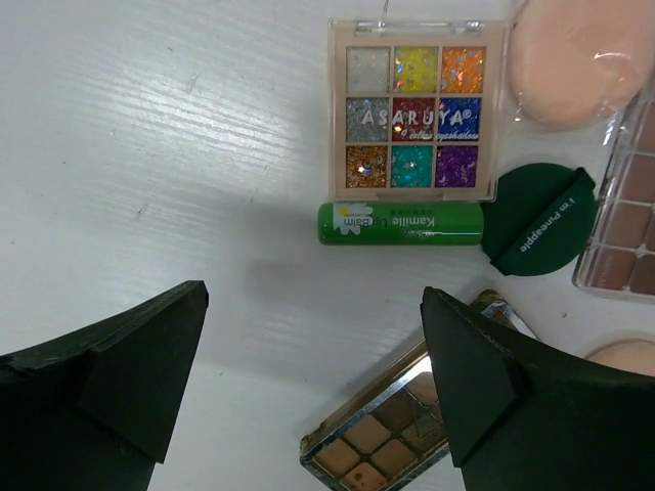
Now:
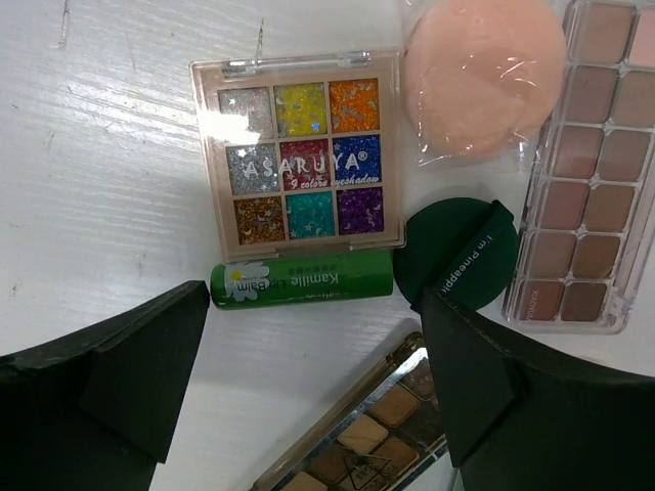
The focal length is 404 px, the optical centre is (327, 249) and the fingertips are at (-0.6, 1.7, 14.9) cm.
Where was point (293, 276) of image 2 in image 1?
[394, 217]
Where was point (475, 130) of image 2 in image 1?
[569, 99]
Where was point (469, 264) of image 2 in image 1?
[550, 224]
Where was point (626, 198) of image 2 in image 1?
out of view
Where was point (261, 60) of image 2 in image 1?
[386, 23]
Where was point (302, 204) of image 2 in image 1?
[405, 155]
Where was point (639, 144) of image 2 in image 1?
out of view
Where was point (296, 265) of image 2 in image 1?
[397, 208]
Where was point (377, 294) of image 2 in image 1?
[466, 241]
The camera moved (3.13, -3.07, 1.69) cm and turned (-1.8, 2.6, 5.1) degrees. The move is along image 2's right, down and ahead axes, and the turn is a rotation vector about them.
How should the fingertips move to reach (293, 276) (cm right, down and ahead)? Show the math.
Same point in image 1: (394, 217)
Lens distortion: small
Corrected for the turn = (394, 217) rotated by (1.8, -2.6, -5.1) degrees = (372, 199)
Disparity in x = 372 - 293 = 79 px
Pixels from centre = 372 - 327 = 45 px
Depth = (focal length · move right - pixels from centre · move ahead) / disparity = (404 · 3.13 - 45 · 1.69) / 79 = (1264.52 - 76.05) / 79 = 1188.47 / 79 = 15.0 cm
Right of the camera = (x - centre x) · depth / focal length = (293 - 327) · 15.0 / 404 = -1.3 cm
Down from the camera = (y - centre y) · depth / focal length = (276 - 249) · 15.0 / 404 = 1.0 cm
From the fingertips = (right, down, depth) - fingertips = (-1.3, 1.0, 15.0) - (-0.6, 1.7, 14.9) = (-0.7, -0.7, 0.1) cm
Between the fingers? yes
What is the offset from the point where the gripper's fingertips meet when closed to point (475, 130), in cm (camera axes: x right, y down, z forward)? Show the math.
Same point in image 1: (569, 99)
Lens distortion: small
Corrected for the turn = (569, 99) rotated by (1.8, -2.6, -5.1) degrees = (533, 68)
Disparity in y = 68 - 130 = -62 px
Pixels from centre = 68 - 249 = -181 px
Depth = (focal length · move down - pixels from centre · move ahead) / disparity = (404 · (-3.07) - (-181) · 1.69) / (-62) = (-1240.28 - (-305.89)) / (-62) = -934.39 / (-62) = 15.1 cm
Right of the camera = (x - centre x) · depth / focal length = (475 - 327) · 15.1 / 404 = 5.5 cm
Down from the camera = (y - centre y) · depth / focal length = (130 - 249) · 15.1 / 404 = -4.4 cm
From the fingertips = (right, down, depth) - fingertips = (5.5, -4.4, 15.1) - (-0.6, 1.7, 14.9) = (6.1, -6.1, 0.2) cm
Between the fingers? no
